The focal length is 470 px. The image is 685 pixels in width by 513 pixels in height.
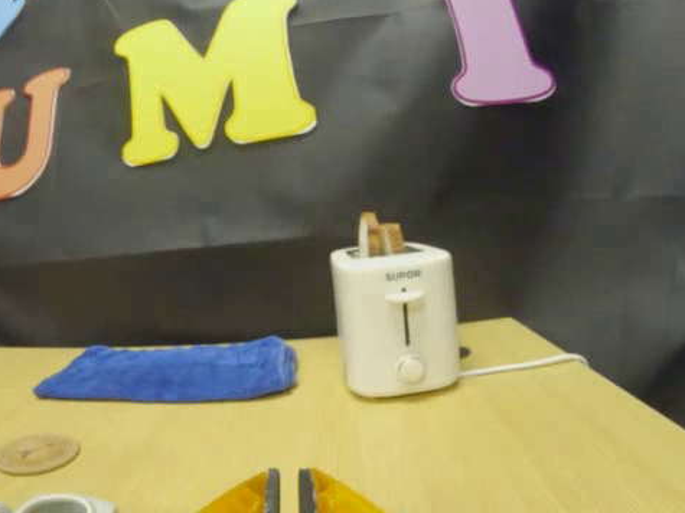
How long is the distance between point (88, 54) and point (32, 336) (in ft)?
2.232

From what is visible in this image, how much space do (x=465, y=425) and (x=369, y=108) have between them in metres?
0.516

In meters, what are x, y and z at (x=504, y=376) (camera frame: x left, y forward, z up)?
(-0.186, 0.485, -0.153)

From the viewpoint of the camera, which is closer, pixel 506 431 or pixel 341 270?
pixel 506 431

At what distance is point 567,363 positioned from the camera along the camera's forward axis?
489 millimetres

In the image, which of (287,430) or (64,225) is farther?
(64,225)

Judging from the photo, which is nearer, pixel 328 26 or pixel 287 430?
pixel 287 430

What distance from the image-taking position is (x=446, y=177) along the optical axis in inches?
26.10

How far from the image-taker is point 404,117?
652mm

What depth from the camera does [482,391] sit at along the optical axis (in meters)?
0.457

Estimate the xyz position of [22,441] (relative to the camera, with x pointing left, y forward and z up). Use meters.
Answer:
(0.319, 0.345, -0.213)

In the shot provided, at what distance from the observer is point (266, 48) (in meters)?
0.695

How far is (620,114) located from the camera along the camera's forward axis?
576 millimetres

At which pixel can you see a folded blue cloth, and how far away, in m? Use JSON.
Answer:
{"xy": [170, 369], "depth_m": 0.550}

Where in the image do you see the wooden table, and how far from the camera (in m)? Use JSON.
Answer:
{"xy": [524, 463], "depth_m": 0.298}

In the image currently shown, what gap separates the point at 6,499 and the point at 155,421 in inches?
7.82

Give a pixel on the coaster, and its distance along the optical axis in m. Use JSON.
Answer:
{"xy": [38, 453], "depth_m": 0.326}

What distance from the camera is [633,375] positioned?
1.954 ft

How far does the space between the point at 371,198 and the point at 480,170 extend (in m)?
0.172

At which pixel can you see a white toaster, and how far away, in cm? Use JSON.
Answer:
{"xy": [395, 320], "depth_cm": 45.7}

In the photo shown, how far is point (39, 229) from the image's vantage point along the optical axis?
756 millimetres
